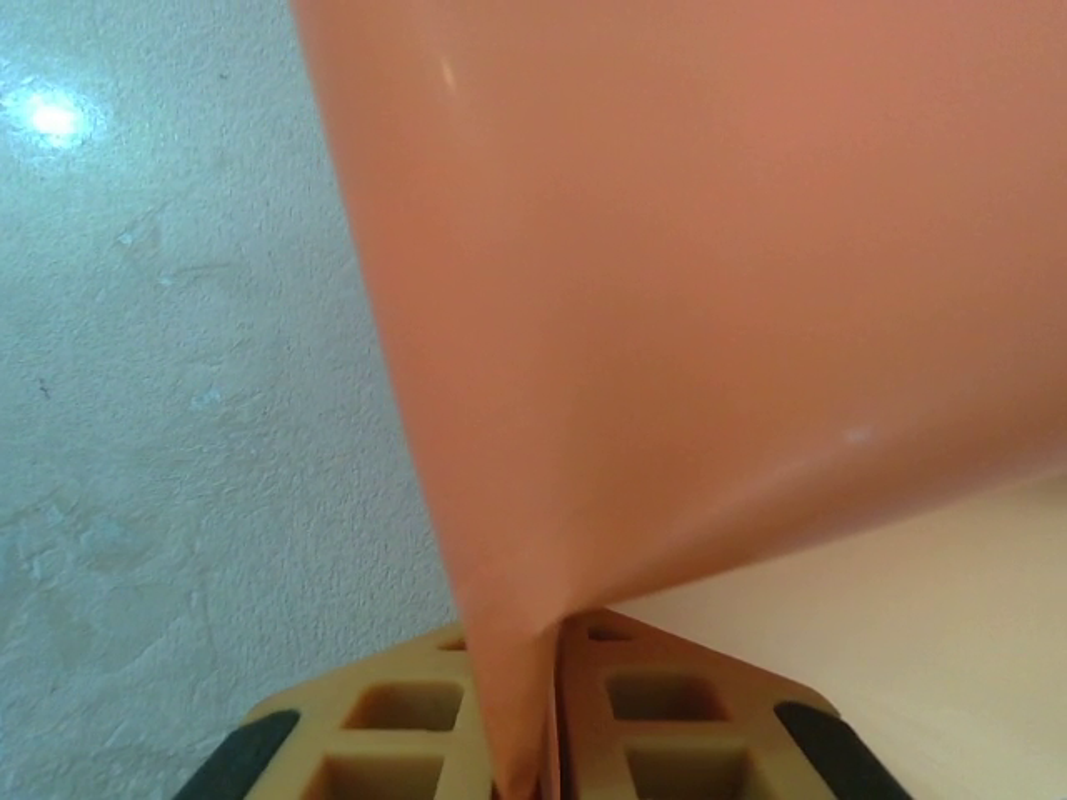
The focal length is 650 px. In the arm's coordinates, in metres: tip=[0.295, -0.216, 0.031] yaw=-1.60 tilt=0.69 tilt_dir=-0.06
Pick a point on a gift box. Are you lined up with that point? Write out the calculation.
Gift box: at (909, 652)
Spot straight below the gripper: (529, 620)
Offset right in the image ≈ 0.064 m
Offset up in the image ≈ -0.005 m
Image right, in the arm's axes = (cos(yaw), sin(yaw)) = (cos(-1.60), sin(-1.60)) = (-0.029, -1.000)
Image up, in the arm's axes = (-sin(yaw), cos(yaw)) = (1.000, -0.029)
Move = offset right × image right + offset up × image up = 0.064 × (-0.029, -1.000) + (-0.005) × (1.000, -0.029) = (-0.007, -0.064) m
Goal = tip + move = (0.295, -0.216) + (-0.007, -0.064) = (0.288, -0.280) m
Length of the move = √((-0.007)² + (-0.064)²) = 0.064 m
Lined up (within 0.02 m)? 0.064 ≥ 0.02, so no
